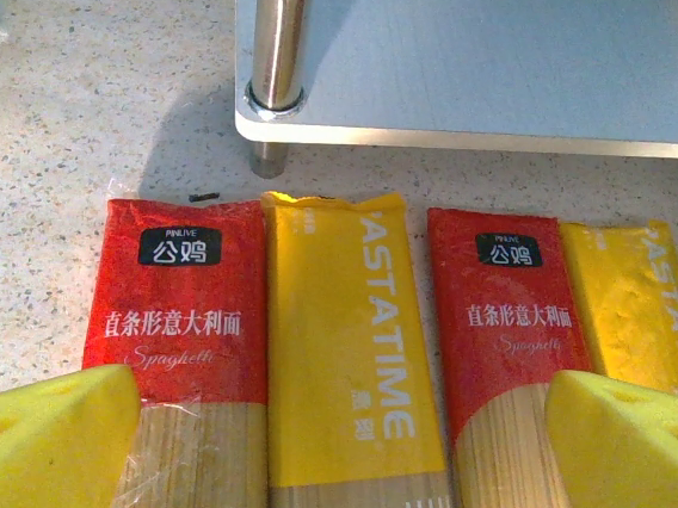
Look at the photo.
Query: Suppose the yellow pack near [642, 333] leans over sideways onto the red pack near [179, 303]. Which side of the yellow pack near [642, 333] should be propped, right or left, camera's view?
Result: left
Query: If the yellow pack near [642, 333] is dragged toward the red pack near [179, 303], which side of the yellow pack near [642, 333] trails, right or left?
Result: right
